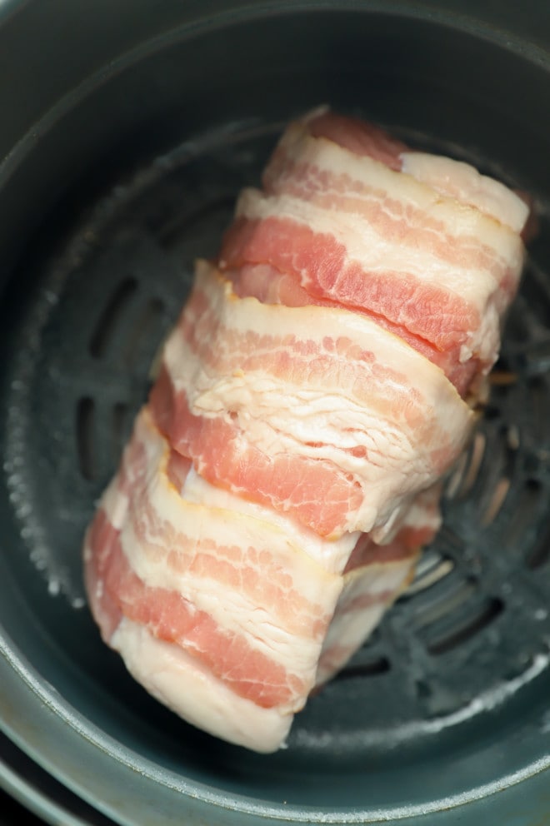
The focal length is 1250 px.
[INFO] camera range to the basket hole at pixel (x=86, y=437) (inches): 15.5
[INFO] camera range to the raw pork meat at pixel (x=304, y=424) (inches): 12.3
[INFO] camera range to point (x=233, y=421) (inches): 12.6
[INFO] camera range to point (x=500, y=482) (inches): 15.4
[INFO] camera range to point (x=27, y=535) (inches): 15.1
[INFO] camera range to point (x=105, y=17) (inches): 12.6
